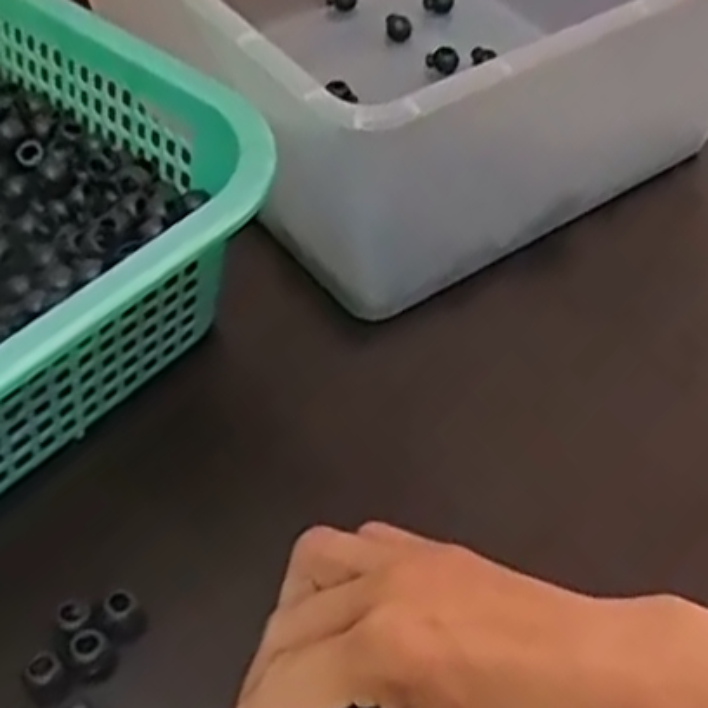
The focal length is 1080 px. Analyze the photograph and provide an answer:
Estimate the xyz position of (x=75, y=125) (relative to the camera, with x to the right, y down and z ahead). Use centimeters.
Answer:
(-12.7, -10.5, 51.2)

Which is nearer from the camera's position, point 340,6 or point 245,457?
point 245,457

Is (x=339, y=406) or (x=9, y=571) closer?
(x=9, y=571)

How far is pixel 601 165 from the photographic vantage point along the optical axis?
1.738 ft

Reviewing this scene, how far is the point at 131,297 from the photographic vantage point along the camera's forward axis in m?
0.422

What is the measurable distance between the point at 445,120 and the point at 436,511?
195 mm

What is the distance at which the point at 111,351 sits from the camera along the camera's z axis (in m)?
0.437

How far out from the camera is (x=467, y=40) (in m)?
0.700

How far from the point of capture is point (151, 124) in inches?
19.49

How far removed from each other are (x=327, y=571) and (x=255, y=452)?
13.0 cm

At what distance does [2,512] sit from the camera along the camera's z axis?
443 millimetres

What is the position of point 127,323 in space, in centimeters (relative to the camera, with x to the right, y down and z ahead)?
(-8.8, -1.2, 43.4)

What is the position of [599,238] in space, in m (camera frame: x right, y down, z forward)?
(0.131, -0.062, 0.568)

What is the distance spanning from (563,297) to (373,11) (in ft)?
0.825

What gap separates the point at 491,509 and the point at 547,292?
111 mm

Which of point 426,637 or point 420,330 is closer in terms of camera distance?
point 426,637

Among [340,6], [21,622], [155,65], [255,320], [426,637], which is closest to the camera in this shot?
[426,637]

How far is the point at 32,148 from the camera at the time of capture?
0.510 m

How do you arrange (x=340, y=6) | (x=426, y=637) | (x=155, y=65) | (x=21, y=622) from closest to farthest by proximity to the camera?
(x=426, y=637)
(x=21, y=622)
(x=155, y=65)
(x=340, y=6)

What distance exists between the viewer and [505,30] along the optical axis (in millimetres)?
692

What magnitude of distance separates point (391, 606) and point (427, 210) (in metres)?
0.198

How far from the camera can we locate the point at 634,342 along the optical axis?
0.517 m

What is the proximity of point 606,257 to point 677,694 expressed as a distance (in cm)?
27.9
